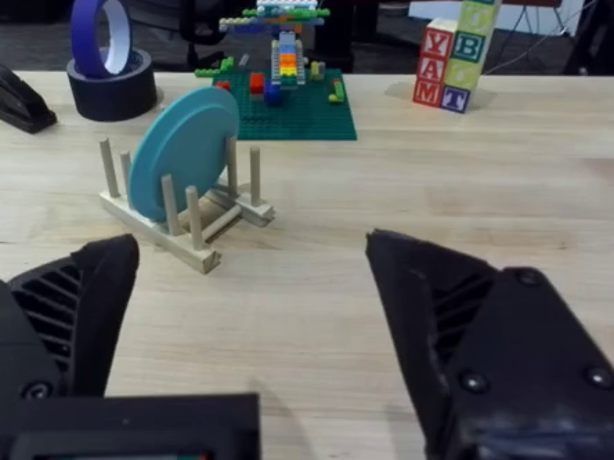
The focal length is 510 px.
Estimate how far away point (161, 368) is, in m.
0.32
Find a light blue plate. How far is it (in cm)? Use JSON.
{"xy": [180, 151], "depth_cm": 35.9}
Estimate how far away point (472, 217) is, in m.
0.42
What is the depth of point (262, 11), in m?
0.54
